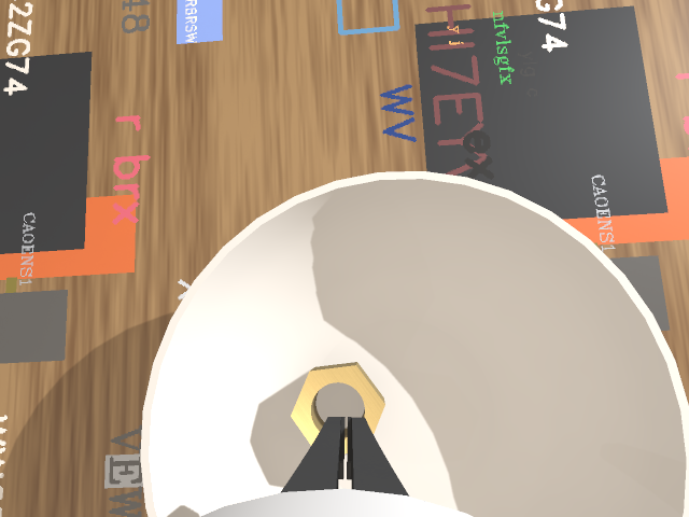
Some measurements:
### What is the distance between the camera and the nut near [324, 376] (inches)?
6.8 in

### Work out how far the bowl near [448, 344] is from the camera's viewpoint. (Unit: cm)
18.9 cm

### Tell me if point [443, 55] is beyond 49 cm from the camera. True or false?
false

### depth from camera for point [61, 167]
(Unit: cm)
21.6 cm

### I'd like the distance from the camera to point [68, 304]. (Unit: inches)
8.1 in

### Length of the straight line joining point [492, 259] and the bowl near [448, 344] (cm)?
4.1 cm

